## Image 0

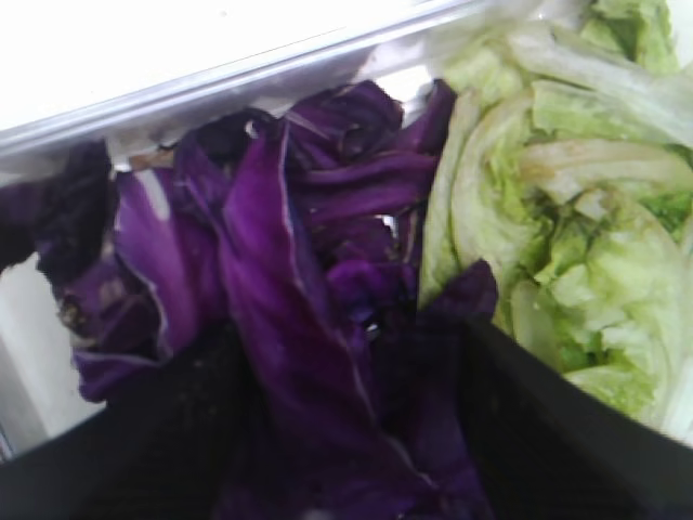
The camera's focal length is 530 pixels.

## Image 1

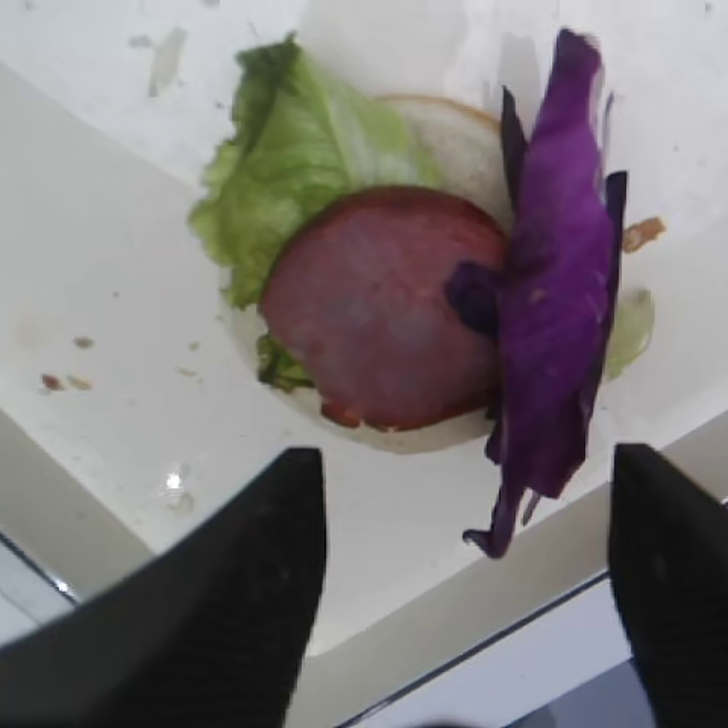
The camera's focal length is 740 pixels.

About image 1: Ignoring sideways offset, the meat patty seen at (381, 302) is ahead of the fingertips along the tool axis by 5 centimetres.
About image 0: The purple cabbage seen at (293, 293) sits 11 centimetres from the camera.
